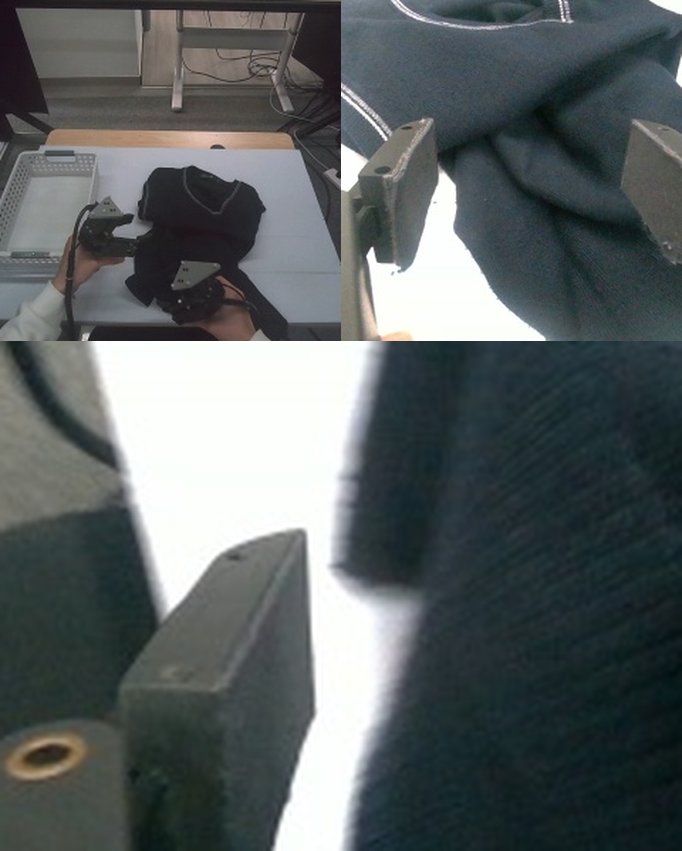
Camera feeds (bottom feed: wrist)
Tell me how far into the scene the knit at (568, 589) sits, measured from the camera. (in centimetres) 10.9 cm
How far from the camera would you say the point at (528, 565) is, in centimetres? 11.5 cm
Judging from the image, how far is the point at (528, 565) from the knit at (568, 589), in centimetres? 0.8 cm
